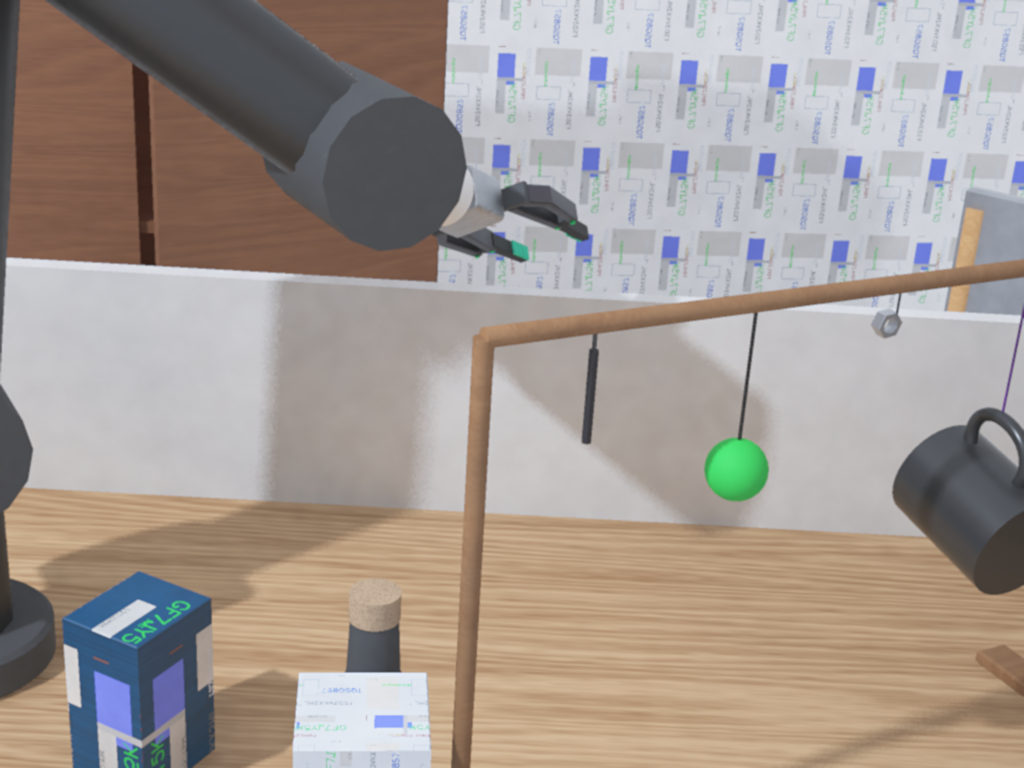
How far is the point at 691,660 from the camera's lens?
1.225 meters

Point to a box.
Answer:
(140, 676)

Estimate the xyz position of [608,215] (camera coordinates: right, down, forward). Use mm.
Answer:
(221, -386, 3427)

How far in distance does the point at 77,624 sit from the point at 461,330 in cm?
49.1

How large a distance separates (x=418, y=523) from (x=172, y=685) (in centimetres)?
42.7

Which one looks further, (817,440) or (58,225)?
(58,225)

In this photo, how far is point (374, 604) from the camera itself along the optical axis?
844 mm

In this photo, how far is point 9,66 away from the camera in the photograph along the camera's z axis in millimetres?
997

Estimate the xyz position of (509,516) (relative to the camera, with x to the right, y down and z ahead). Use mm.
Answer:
(-2, 127, 1435)

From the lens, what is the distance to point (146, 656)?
982 millimetres

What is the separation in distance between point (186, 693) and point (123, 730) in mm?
49

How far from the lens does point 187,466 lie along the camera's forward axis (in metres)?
1.422

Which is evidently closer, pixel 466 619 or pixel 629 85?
pixel 466 619

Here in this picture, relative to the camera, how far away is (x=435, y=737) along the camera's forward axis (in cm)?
111.1

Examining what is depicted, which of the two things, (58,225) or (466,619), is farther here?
(58,225)

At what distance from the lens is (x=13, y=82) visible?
1009 mm

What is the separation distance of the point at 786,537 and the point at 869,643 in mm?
184

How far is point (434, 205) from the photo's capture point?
1.054 metres
